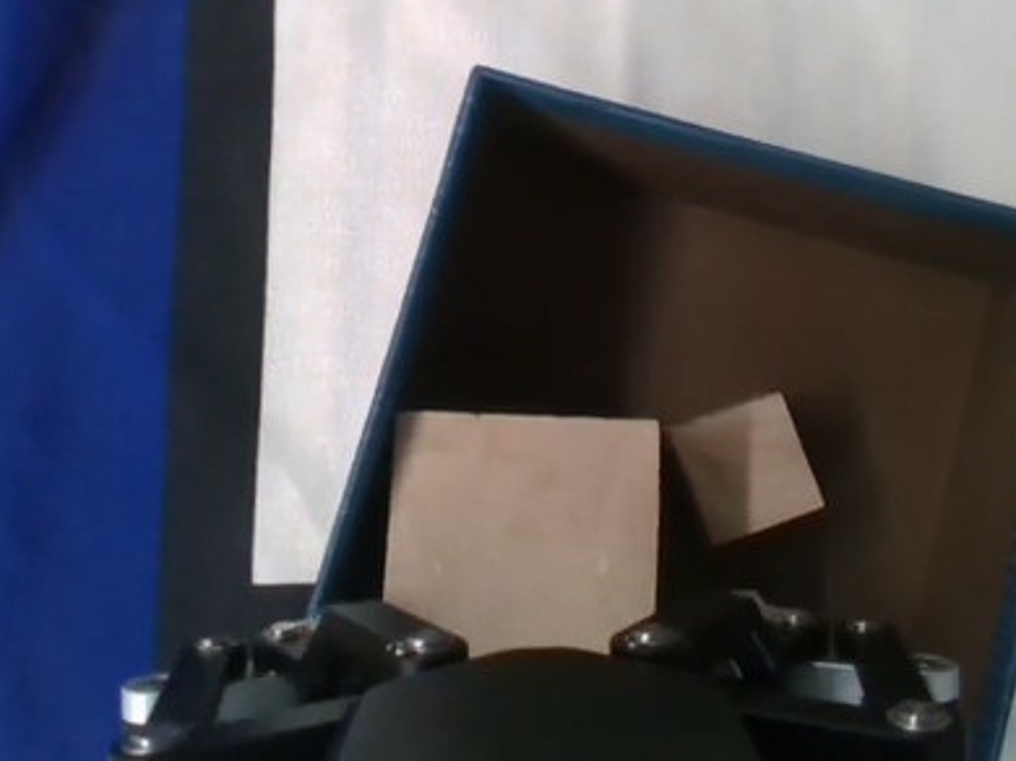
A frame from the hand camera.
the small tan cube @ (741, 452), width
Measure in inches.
Around 1.2 in, I'd say.

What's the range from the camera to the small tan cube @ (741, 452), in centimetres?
Roughly 29.3 cm.

